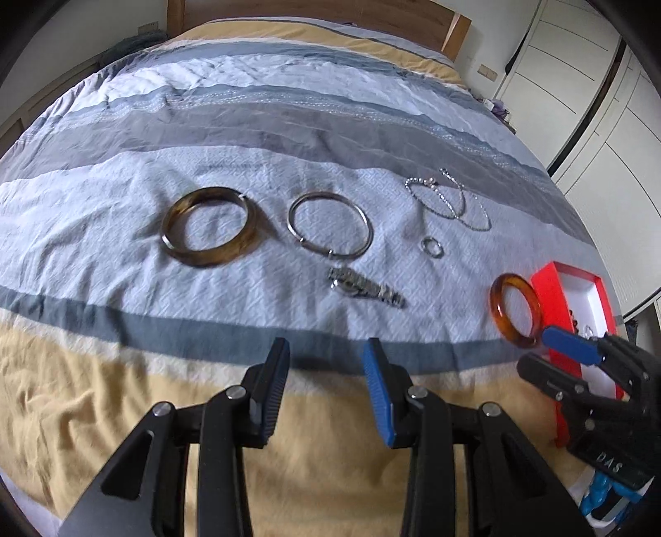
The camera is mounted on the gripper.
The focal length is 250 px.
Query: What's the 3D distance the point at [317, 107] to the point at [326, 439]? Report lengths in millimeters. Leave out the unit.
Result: 404
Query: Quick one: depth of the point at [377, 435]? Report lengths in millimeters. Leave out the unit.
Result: 126
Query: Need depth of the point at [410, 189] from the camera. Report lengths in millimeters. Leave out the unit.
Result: 249
